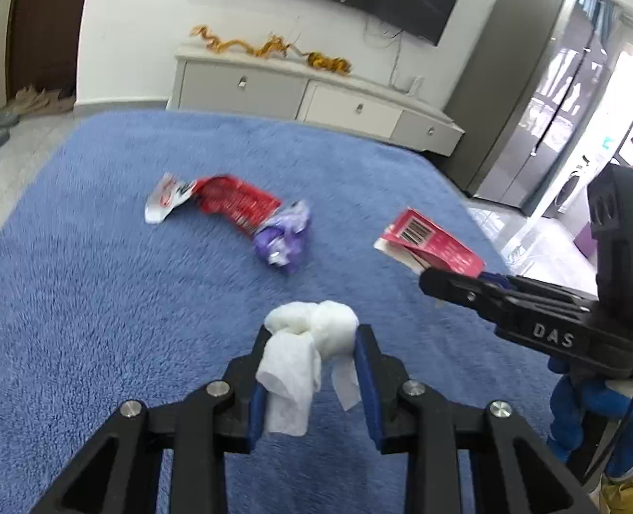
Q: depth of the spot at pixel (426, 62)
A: Approximately 1.578 m.
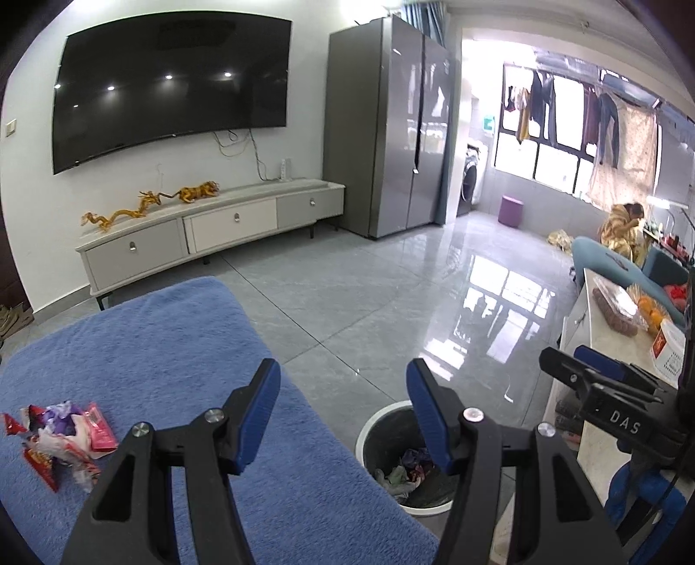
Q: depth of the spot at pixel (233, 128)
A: Approximately 1.340 m.
